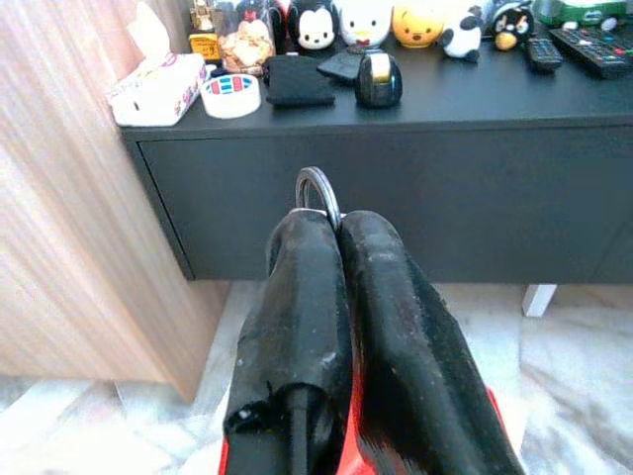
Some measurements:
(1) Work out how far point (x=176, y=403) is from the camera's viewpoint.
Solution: Somewhere near 86.3 centimeters.
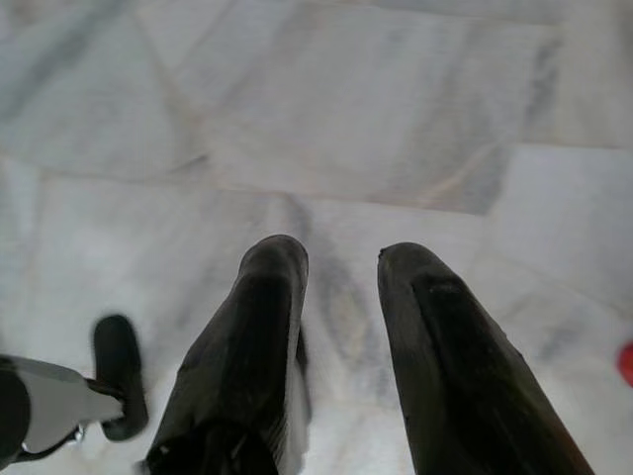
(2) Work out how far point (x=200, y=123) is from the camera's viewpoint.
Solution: Somewhere near 65.9 centimeters.
